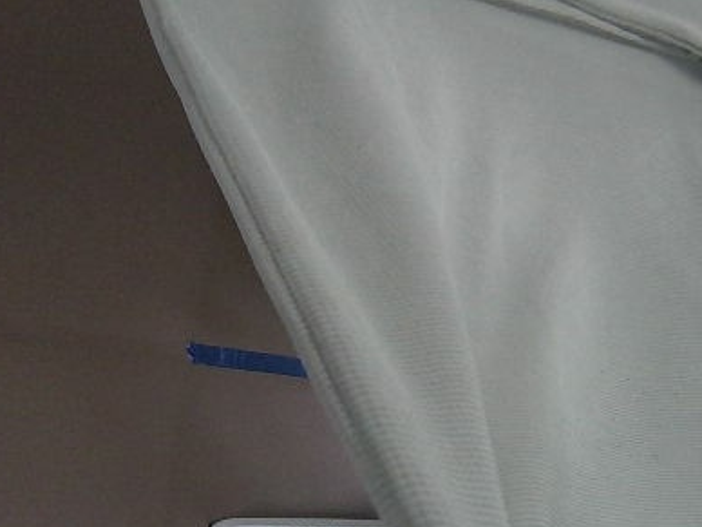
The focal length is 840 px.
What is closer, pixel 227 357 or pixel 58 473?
pixel 58 473

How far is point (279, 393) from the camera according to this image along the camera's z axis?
1.465 ft

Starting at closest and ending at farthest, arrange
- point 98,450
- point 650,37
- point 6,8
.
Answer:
point 6,8
point 98,450
point 650,37

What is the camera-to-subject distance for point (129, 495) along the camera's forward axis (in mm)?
415

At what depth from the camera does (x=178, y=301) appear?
421 millimetres

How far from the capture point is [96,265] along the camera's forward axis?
1.321ft

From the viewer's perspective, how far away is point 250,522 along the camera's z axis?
0.438m

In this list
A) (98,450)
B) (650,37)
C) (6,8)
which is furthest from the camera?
(650,37)

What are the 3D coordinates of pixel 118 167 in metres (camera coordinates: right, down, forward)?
(-0.107, -0.045, 0.405)

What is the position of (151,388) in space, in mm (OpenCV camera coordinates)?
(-95, 60, 417)

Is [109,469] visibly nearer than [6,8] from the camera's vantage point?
No

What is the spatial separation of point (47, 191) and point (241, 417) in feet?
0.471

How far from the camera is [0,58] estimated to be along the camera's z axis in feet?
1.251

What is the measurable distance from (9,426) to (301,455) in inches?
5.60

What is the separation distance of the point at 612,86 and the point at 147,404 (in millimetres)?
316

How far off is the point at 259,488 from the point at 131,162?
17.7cm

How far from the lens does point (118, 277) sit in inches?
16.06

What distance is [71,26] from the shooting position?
1.290 feet

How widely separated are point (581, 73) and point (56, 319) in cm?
31.1

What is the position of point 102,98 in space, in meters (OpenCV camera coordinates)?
(-0.113, -0.075, 0.400)

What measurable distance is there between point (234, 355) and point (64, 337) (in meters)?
0.081

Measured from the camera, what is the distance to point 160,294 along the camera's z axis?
0.417 metres

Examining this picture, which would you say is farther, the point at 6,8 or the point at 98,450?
the point at 98,450
